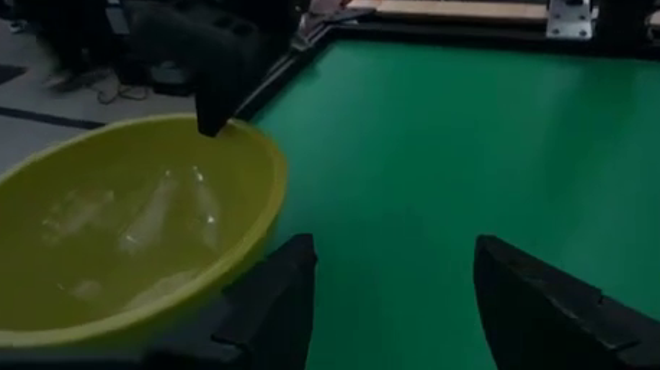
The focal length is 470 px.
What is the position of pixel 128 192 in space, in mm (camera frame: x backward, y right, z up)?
(-340, -142, -5)

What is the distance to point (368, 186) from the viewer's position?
0.384 metres

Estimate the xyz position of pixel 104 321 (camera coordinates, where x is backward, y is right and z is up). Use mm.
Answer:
(-203, -95, -58)

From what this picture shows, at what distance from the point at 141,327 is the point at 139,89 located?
2701 millimetres

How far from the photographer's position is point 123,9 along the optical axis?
2.392 meters

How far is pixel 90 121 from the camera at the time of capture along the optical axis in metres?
2.416

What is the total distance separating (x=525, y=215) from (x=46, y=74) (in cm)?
334.6

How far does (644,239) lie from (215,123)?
0.978 feet

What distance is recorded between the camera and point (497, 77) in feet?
1.662

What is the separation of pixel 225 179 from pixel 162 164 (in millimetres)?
53

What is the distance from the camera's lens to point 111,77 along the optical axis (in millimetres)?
2852

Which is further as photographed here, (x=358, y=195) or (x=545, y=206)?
(x=358, y=195)

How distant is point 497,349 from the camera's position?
91 millimetres

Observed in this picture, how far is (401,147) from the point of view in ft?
1.386

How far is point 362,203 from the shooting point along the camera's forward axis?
0.369 metres

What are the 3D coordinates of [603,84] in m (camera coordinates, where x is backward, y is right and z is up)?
(-0.468, 0.287, 0.106)

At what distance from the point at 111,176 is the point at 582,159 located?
1.203 ft

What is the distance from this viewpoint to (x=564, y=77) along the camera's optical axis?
49.1cm

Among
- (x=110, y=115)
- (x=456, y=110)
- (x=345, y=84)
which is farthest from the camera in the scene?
(x=110, y=115)

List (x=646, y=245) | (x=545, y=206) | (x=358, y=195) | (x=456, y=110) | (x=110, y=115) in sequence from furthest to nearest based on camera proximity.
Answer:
(x=110, y=115) → (x=456, y=110) → (x=358, y=195) → (x=545, y=206) → (x=646, y=245)

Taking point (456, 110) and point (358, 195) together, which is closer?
point (358, 195)

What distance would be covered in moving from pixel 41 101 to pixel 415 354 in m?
2.972
